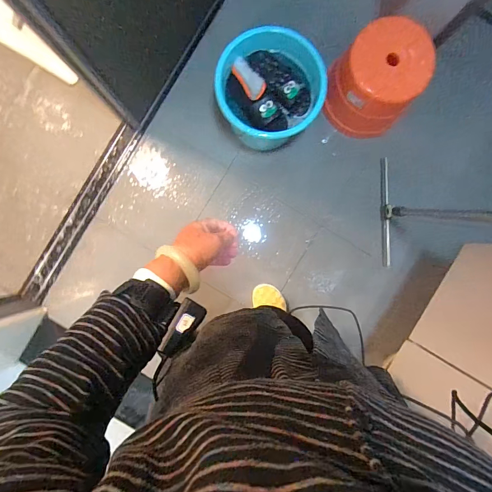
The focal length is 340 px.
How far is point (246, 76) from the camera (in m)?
0.99
